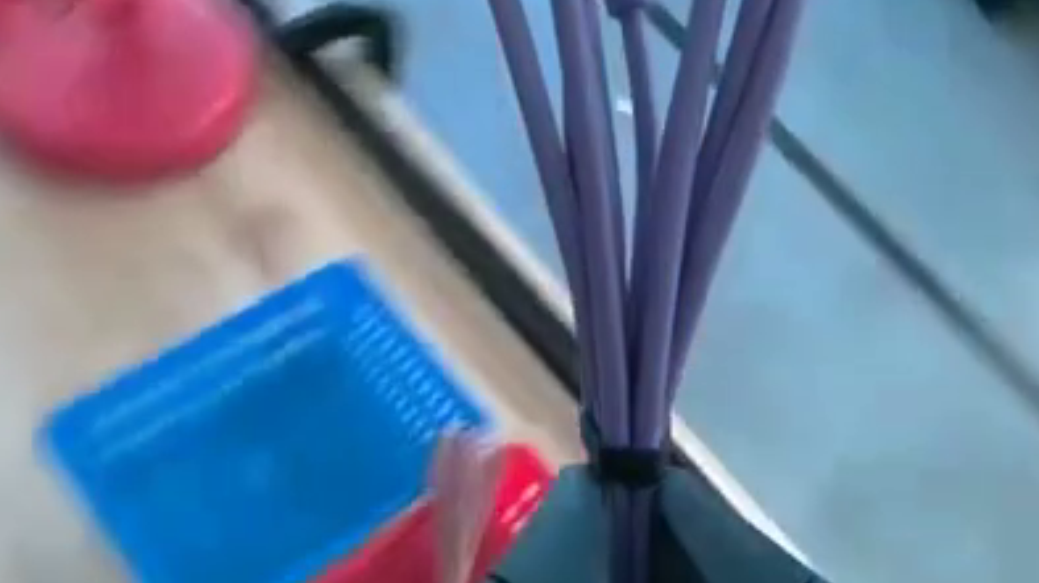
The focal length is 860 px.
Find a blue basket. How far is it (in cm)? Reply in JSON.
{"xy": [241, 455], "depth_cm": 39.8}
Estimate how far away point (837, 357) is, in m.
1.80
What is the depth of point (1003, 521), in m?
1.73
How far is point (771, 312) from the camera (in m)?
1.81
